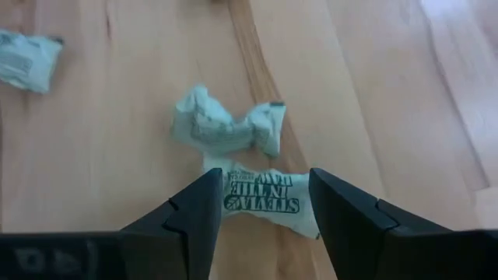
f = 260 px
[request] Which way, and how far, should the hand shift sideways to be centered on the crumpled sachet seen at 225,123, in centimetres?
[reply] 2.0 left
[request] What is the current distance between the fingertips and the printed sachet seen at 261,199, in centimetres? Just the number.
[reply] 0.9
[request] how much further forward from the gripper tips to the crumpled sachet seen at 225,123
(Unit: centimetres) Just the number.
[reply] 1.2
